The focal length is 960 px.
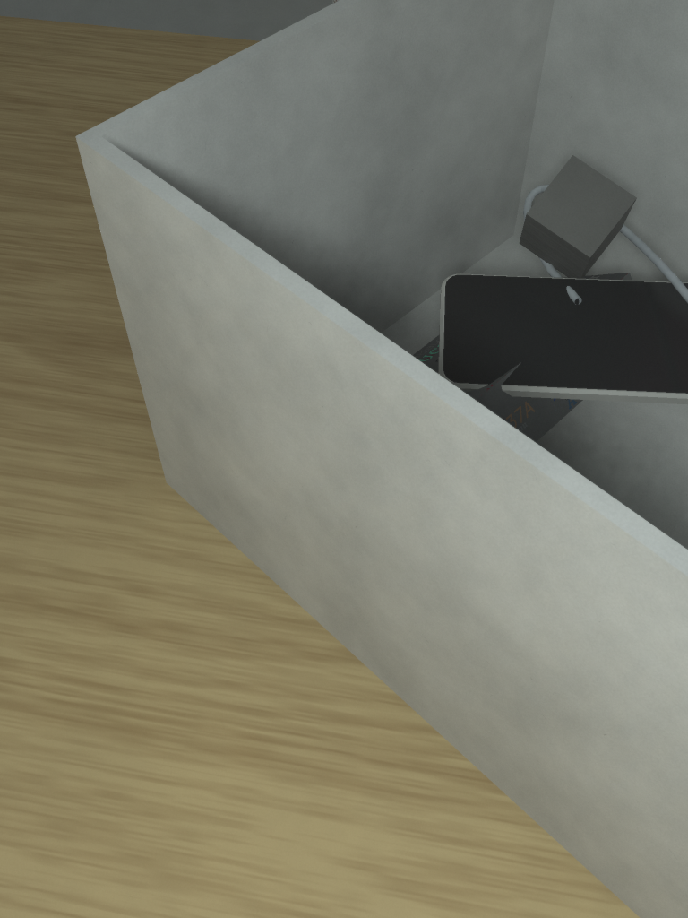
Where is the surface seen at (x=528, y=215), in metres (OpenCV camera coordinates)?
(0.090, -0.119, 0.470)

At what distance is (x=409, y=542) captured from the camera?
1.146 ft

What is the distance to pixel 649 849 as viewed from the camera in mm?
353

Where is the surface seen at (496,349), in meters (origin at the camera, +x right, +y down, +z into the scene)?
(0.074, -0.053, 0.468)

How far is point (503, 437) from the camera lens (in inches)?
10.61

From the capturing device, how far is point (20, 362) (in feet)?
1.921

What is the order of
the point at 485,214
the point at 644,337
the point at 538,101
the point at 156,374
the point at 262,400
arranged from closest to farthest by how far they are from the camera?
1. the point at 262,400
2. the point at 156,374
3. the point at 644,337
4. the point at 538,101
5. the point at 485,214

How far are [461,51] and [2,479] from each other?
0.334 meters

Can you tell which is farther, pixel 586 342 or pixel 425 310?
pixel 425 310

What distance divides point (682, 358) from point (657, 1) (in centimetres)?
17.9

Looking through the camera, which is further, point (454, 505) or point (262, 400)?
point (262, 400)

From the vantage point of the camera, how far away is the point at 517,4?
1.632 feet

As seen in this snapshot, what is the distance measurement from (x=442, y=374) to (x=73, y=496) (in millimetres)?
214

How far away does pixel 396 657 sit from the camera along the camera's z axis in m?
0.428

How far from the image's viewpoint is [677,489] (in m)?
0.523

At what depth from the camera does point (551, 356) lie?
0.465 meters

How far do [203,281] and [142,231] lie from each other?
0.116 feet
